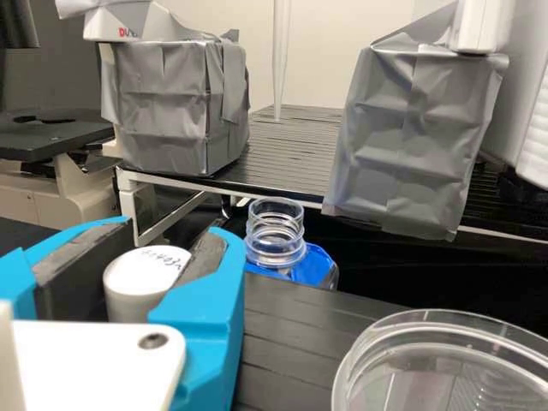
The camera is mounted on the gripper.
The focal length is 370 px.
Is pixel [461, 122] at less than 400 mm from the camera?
yes
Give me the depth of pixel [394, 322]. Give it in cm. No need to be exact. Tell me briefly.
From the viewpoint of this photo, pixel [394, 322] is 15 cm away.
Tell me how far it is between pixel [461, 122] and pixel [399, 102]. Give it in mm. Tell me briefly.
A straight line from pixel [461, 122] to pixel [399, 102] would be 39 mm long.
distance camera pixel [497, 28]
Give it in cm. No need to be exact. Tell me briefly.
Pixel [497, 28] lies at roughly 21 cm from the camera.
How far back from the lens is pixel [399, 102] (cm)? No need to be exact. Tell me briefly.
Pixel [399, 102] is at a depth of 24 cm.
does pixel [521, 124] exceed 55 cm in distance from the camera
no
